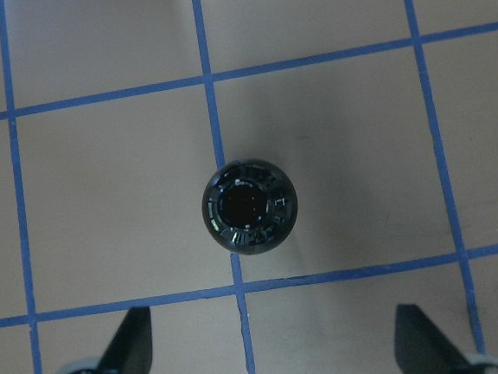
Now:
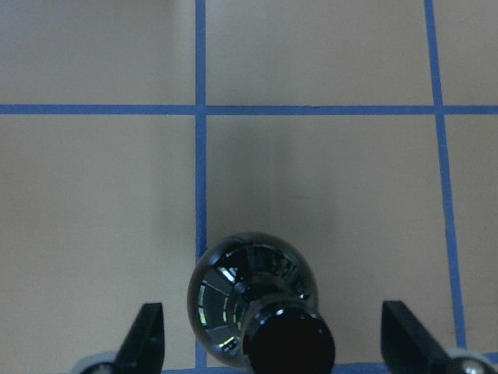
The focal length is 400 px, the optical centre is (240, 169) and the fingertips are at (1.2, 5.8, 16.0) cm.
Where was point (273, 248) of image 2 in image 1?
[262, 168]
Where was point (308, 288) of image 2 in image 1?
[288, 195]
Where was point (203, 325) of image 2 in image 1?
[217, 231]
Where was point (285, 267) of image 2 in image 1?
[270, 181]
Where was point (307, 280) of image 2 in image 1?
[287, 190]
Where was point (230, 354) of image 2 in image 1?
[240, 244]
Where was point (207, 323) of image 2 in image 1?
[220, 229]
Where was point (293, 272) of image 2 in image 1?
[276, 184]
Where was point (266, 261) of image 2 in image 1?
[254, 176]
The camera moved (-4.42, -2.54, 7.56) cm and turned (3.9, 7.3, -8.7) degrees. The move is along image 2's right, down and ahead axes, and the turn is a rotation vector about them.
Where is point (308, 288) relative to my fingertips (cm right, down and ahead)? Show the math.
Match in image 1: (288, 195)
Lens distortion: small
Corrected for the turn = (288, 195) rotated by (-3.9, -7.3, 8.7) degrees = (231, 225)
Parallax in x = 231 - 308 = -77 px
Pixels from centre = 231 - 240 = -9 px
Depth = (focal length * move right - pixels from centre * move ahead) / parallax = (400 * (-4.42) - (-9) * 7.56) / (-77) = (-1768 - (-68.04)) / (-77) = -1699.96 / (-77) = 22.1 cm
Right of the camera = (x - centre x) * depth / focal length = (308 - 240) * 22.1 / 400 = 3.8 cm
Down from the camera = (y - centre y) * depth / focal length = (288 - 169) * 22.1 / 400 = 6.6 cm
Offset = (right, down, depth) - fingertips = (3.8, 6.6, 22.1) - (1.2, 5.8, 16.0) = (2.6, 0.8, 6.1) cm
If I closed now, would that point be between the fingertips? no
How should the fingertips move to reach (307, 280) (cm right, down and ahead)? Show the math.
Match in image 1: (287, 190)
Lens distortion: small
Corrected for the turn = (287, 190) rotated by (-3.9, -7.3, 8.7) degrees = (230, 220)
Parallax in x = 230 - 307 = -77 px
Pixels from centre = 230 - 240 = -10 px
Depth = (focal length * move right - pixels from centre * move ahead) / parallax = (400 * (-4.42) - (-10) * 7.56) / (-77) = (-1768 - (-75.6)) / (-77) = -1692.4 / (-77) = 22.0 cm
Right of the camera = (x - centre x) * depth / focal length = (307 - 240) * 22.0 / 400 = 3.7 cm
Down from the camera = (y - centre y) * depth / focal length = (280 - 169) * 22.0 / 400 = 6.1 cm
Offset = (right, down, depth) - fingertips = (3.7, 6.1, 22.0) - (1.2, 5.8, 16.0) = (2.5, 0.3, 6.0) cm
If I closed now, would that point be between the fingertips? no
